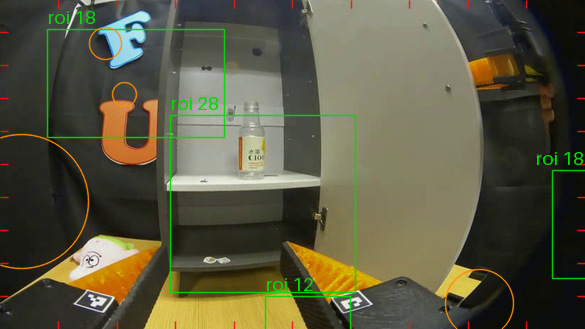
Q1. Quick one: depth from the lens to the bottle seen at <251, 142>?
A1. around 491 mm

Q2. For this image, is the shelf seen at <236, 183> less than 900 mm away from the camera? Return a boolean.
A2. true

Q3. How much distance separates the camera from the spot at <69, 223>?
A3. around 570 mm

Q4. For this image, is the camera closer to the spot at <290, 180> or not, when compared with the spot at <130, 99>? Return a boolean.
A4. true

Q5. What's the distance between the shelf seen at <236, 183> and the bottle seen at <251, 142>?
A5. around 124 mm

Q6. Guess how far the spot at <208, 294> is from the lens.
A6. around 443 mm

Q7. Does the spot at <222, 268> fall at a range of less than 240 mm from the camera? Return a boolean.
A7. false

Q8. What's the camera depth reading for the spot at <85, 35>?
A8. around 520 mm

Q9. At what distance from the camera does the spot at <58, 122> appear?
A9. around 512 mm

